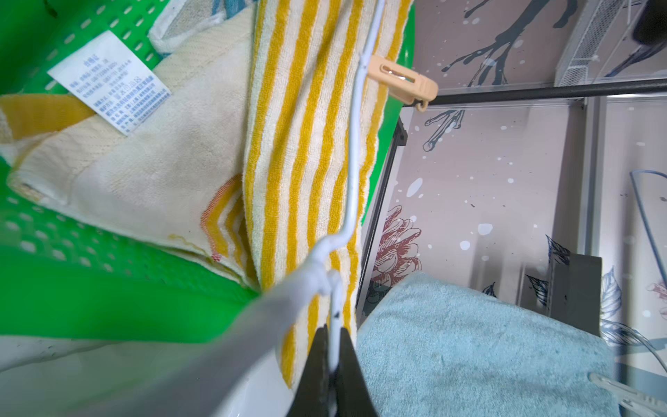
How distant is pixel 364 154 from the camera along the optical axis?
0.174 metres

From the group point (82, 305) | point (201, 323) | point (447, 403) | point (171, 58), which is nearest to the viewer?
point (82, 305)

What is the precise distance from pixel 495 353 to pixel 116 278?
1.442 ft

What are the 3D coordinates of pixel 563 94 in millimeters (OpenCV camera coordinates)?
(358, -160, 359)

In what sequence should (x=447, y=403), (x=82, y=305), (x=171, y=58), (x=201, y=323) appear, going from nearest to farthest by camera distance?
(x=82, y=305) < (x=201, y=323) < (x=171, y=58) < (x=447, y=403)

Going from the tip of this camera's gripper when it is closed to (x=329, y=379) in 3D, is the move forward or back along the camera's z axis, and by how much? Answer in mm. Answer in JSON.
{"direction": "back", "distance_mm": 23}

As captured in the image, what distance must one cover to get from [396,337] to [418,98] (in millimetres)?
338

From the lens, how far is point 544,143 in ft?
1.928

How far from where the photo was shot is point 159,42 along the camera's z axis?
0.142m

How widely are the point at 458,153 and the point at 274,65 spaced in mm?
664

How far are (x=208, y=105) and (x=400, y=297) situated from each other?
0.402 m

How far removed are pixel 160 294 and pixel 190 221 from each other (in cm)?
7.6

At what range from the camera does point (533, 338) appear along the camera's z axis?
1.113 feet

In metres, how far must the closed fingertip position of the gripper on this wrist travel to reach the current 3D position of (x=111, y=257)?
0.097

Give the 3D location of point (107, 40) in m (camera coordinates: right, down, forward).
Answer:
(-0.114, -0.079, 0.119)

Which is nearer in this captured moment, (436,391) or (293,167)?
(293,167)

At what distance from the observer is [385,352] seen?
360mm

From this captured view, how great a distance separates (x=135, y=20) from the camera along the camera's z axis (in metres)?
0.142

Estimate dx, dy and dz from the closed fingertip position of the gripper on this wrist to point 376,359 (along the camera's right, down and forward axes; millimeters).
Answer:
(67, 166, 257)

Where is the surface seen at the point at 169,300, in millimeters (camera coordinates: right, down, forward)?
(-69, 37, 99)

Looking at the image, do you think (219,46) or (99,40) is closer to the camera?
(99,40)

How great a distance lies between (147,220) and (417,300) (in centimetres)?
40.5

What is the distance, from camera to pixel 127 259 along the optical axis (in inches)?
4.07

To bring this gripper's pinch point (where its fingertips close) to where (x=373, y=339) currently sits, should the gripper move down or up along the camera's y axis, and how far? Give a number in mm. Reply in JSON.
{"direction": "down", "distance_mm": 147}

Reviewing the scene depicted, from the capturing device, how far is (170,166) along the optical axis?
149 millimetres

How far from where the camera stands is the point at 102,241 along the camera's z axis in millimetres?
103

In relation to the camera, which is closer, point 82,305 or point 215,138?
point 82,305
